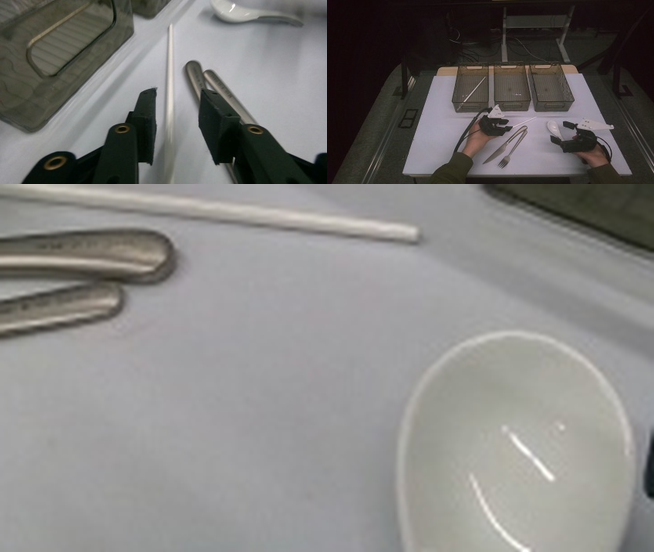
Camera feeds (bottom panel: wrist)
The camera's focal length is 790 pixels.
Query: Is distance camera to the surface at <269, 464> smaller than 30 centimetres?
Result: yes
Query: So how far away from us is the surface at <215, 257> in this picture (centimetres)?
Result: 21.7 centimetres
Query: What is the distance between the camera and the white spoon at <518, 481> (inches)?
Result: 6.2 inches
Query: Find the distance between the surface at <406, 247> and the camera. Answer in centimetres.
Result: 21.7 centimetres
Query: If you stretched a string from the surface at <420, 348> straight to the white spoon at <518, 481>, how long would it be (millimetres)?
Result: 47 millimetres
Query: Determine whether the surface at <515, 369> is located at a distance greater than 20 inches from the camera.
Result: no
